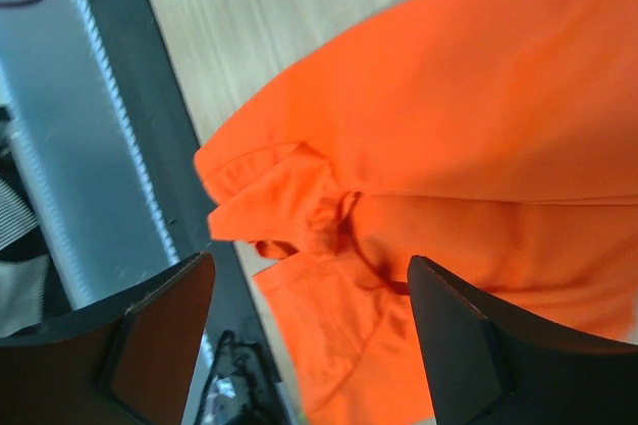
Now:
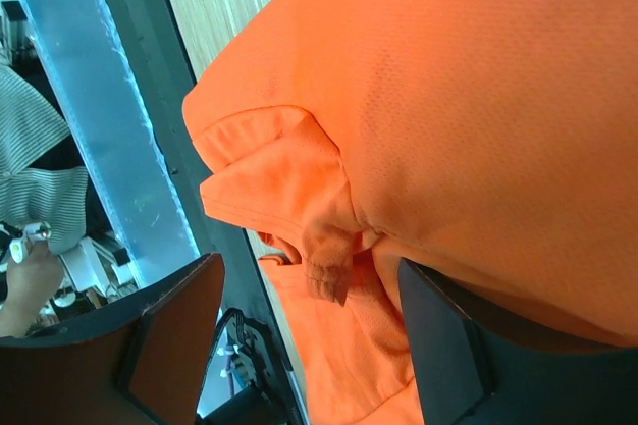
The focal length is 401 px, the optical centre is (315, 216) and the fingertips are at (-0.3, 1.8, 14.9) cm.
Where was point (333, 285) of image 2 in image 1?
[326, 240]
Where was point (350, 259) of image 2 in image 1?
[336, 225]
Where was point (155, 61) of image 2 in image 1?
[163, 136]
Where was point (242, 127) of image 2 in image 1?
[246, 165]
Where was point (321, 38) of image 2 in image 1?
[310, 95]
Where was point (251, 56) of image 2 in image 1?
[256, 116]
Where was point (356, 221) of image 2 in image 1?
[340, 191]
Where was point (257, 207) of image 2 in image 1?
[258, 220]
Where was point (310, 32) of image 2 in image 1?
[301, 94]
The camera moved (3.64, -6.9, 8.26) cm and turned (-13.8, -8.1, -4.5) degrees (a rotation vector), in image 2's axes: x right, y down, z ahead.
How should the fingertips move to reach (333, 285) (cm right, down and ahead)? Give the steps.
Match in image 1: (326, 240)
Lens distortion: small
Without the rotation = (326, 240) rotated by (13.8, 8.1, 4.5) degrees = (386, 145)
Disparity in y = 145 - 285 = -140 px
Pixels from centre = 145 - 216 = -71 px
Depth = (focal length * move down - pixels from centre * move ahead) / disparity = (401 * (-6.9) - (-71) * 8.26) / (-140) = (-2766.9 - (-586.46)) / (-140) = -2180.44 / (-140) = 15.6 cm
Right of the camera = (x - centre x) * depth / focal length = (333 - 315) * 15.6 / 401 = 0.7 cm
Down from the camera = (y - centre y) * depth / focal length = (285 - 216) * 15.6 / 401 = 2.7 cm
Offset = (right, down, depth) - fingertips = (0.7, 2.7, 15.6) - (-0.3, 1.8, 14.9) = (1.0, 0.9, 0.7) cm
Between the fingers? maybe
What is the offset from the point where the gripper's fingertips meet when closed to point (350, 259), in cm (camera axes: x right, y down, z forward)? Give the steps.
Match in image 1: (336, 225)
Lens distortion: small
Without the rotation = (336, 225) rotated by (13.8, 8.1, 4.5) degrees = (398, 130)
Disparity in y = 130 - 259 = -129 px
Pixels from centre = 130 - 216 = -86 px
Depth = (focal length * move down - pixels from centre * move ahead) / disparity = (401 * (-6.9) - (-86) * 8.26) / (-129) = (-2766.9 - (-710.36)) / (-129) = -2056.54 / (-129) = 15.9 cm
Right of the camera = (x - centre x) * depth / focal length = (350 - 315) * 15.9 / 401 = 1.4 cm
Down from the camera = (y - centre y) * depth / focal length = (259 - 216) * 15.9 / 401 = 1.7 cm
Offset = (right, down, depth) - fingertips = (1.4, 1.7, 15.9) - (-0.3, 1.8, 14.9) = (1.7, -0.1, 1.0) cm
Between the fingers? maybe
